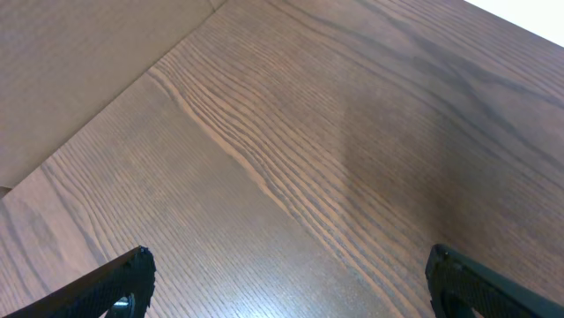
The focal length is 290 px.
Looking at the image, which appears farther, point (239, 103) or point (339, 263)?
point (239, 103)

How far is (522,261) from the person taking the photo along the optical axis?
0.853 feet

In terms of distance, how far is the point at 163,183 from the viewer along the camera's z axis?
0.35 m

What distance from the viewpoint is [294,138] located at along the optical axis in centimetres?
33.8

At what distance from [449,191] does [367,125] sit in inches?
4.28

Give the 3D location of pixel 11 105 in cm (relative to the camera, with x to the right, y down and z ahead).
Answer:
(-31.6, -6.2, 32.8)

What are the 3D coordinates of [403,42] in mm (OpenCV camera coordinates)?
(150, -147, 358)

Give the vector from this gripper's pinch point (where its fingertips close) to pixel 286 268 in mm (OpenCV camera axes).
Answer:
(4, 76, 195)

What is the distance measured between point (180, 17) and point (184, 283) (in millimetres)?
351

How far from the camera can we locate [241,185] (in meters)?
0.33

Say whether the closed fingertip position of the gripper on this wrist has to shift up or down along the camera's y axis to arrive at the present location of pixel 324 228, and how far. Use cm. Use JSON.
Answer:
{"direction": "down", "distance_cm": 3.8}

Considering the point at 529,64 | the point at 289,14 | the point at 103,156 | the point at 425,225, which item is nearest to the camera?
the point at 425,225

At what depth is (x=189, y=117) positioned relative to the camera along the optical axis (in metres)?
0.37

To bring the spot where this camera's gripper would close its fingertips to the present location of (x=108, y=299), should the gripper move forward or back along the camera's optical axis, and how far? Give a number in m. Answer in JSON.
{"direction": "back", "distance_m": 0.017}

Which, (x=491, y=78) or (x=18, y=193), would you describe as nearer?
(x=491, y=78)

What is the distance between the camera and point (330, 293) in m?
0.28

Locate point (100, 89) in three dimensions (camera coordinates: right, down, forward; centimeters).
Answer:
(-25.2, -9.5, 38.8)

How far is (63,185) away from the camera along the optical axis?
0.37 meters

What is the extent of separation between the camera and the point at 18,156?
0.37 meters

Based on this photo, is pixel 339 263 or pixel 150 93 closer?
pixel 339 263

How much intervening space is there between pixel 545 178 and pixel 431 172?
0.345 feet

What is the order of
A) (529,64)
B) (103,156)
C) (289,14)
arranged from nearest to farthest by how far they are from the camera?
(529,64)
(103,156)
(289,14)

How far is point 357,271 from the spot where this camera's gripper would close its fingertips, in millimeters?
212

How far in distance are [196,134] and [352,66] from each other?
8.44 inches

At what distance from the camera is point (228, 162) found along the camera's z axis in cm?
34.2

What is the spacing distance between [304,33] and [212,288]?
0.34m

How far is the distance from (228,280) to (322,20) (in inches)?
13.69
